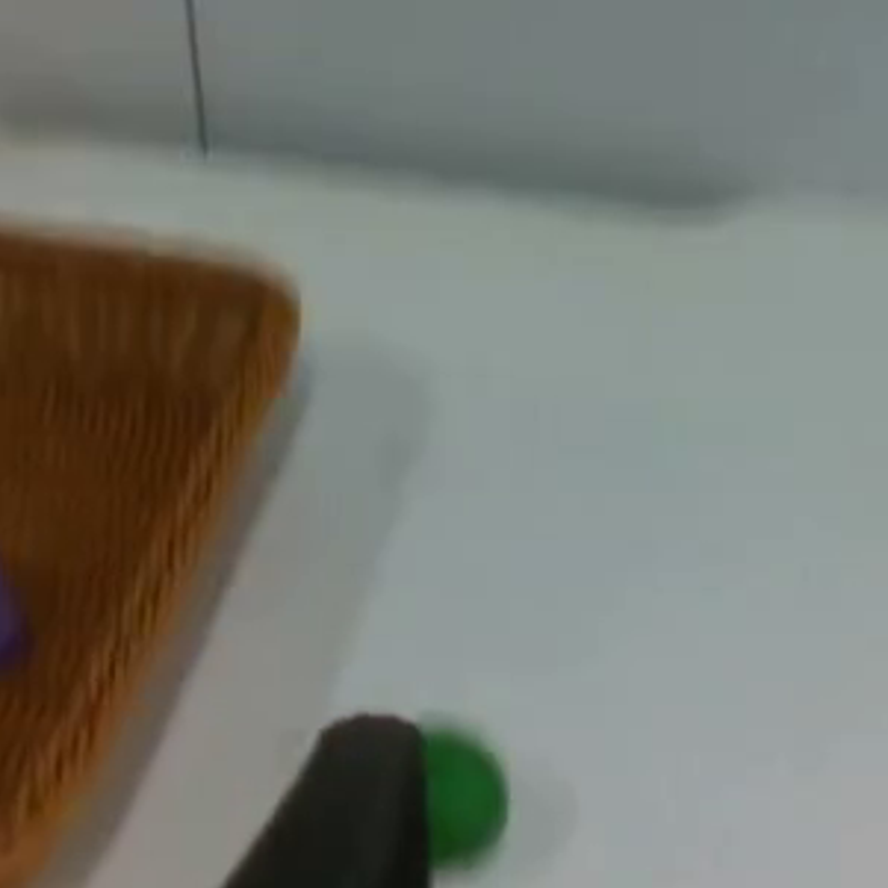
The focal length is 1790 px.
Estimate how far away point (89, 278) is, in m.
0.70
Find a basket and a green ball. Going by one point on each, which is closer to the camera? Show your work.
Basket: at (187, 482), depth ≈ 59.1 cm
Green ball: at (458, 795), depth ≈ 52.3 cm
Compare the depths: 52.3 < 59.1
Answer: green ball
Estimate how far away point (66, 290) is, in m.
0.70
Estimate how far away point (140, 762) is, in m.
0.57
